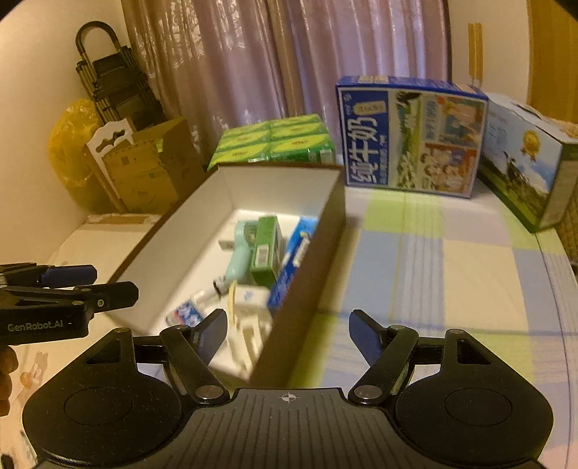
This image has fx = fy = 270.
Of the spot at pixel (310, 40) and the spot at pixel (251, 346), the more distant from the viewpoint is the spot at pixel (310, 40).
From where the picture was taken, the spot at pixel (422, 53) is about 0.96 m away.
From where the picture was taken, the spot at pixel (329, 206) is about 0.35 m away.
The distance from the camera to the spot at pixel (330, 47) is 1.08 m.
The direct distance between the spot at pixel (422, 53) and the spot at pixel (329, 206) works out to 1.26 m.
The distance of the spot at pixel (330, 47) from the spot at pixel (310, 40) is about 0.11 m.
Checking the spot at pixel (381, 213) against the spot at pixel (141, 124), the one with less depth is the spot at pixel (381, 213).
